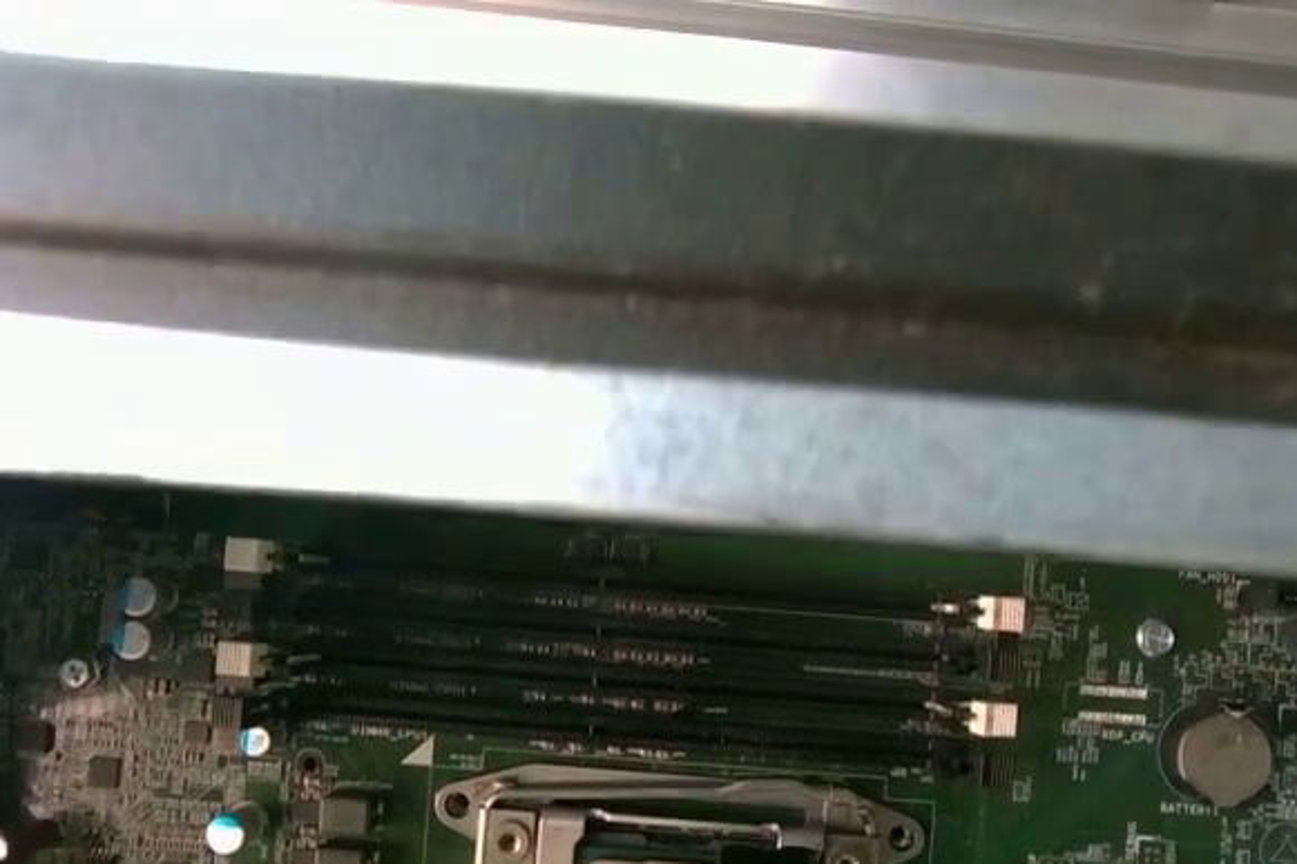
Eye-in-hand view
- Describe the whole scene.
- A broad, out-of-focus metal bar crosses the upper part of the view, with bright reflections along it. Below it is a green circuit board with long dark memory slots, white latches, small components and a round silver battery on the right. Part of a metal socket frame shows at the bottom edge.
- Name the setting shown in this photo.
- Inside an open computer chassis
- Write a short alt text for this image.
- A metal bar passes in front of a green motherboard with empty memory slots and a CPU socket frame.
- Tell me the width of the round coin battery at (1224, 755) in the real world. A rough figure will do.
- 24mm
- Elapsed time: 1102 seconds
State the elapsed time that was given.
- The elapsed time is 1102 seconds.
